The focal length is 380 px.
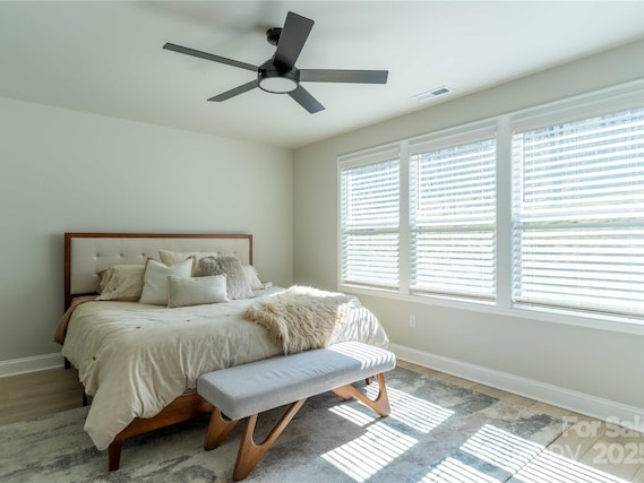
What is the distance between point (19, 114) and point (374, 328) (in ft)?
12.2

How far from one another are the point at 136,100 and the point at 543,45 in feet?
10.7

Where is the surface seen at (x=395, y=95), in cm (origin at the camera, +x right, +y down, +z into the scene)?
(65, -129, 338)

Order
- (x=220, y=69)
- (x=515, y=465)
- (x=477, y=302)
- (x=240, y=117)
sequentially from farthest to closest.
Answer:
(x=240, y=117)
(x=477, y=302)
(x=220, y=69)
(x=515, y=465)

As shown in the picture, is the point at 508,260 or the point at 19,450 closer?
the point at 19,450

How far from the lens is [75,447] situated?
2.21m

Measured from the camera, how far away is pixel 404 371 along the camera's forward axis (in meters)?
3.55

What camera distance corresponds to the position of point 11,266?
342 cm

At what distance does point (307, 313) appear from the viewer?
2.65 metres

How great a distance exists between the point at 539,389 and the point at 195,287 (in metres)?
2.81

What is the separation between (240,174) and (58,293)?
7.75ft

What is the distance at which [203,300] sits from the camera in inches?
124

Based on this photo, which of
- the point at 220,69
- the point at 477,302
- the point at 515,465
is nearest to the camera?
the point at 515,465

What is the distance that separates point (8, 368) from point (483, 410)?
4057 millimetres

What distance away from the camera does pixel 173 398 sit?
2087mm

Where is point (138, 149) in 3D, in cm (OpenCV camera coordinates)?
(-198, -99, 407)

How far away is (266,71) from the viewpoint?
2.24 meters

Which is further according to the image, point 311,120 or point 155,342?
point 311,120

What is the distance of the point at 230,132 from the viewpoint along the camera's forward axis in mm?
4521

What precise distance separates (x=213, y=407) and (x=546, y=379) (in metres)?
2.41

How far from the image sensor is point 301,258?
5239 mm

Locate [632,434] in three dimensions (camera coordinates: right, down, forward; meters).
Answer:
(1.93, 1.21, 2.40)

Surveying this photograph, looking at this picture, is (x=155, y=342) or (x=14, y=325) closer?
(x=155, y=342)
